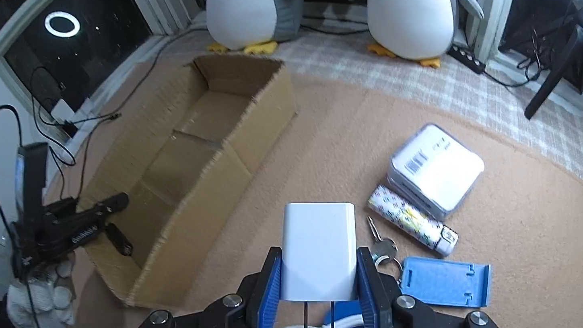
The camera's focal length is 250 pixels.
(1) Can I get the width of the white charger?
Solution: Best guess: 3 cm.
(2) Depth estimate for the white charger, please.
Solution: The white charger sits about 11 cm away.
